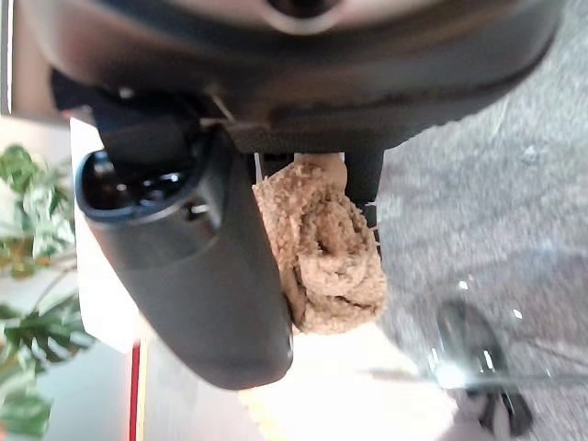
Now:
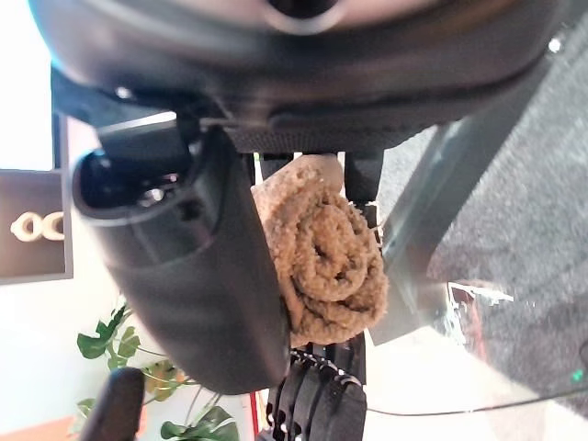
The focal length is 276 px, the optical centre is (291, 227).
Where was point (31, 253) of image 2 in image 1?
out of view
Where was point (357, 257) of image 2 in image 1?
moved
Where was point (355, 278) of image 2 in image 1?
moved
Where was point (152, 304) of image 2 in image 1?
on the gripper
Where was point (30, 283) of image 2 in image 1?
out of view
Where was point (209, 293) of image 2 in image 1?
on the gripper
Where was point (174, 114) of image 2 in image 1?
moved
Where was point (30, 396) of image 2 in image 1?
out of view
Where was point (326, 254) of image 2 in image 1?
moved
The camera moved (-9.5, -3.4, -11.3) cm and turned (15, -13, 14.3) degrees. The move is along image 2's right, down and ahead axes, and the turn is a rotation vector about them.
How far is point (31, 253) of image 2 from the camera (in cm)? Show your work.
Same point in image 1: out of view, so can't triangulate
Depth by eye ≈ 126.1 cm
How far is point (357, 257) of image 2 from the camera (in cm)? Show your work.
Same point in image 1: it moved, so can't triangulate
Depth by eye ≈ 9.1 cm
